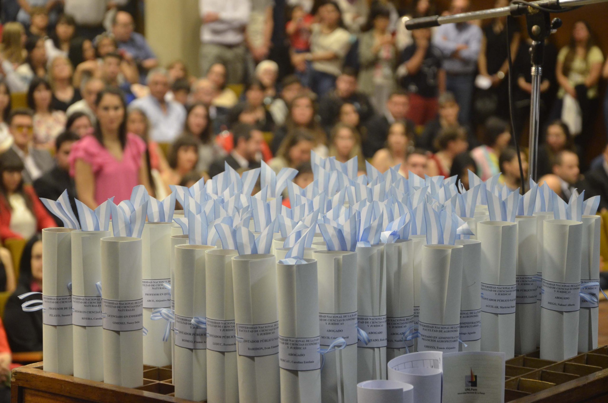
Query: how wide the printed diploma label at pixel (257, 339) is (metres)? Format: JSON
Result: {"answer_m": 0.09}
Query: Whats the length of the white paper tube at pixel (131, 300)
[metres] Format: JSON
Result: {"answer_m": 0.34}
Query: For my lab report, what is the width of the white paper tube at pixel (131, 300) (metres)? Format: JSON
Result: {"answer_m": 0.09}
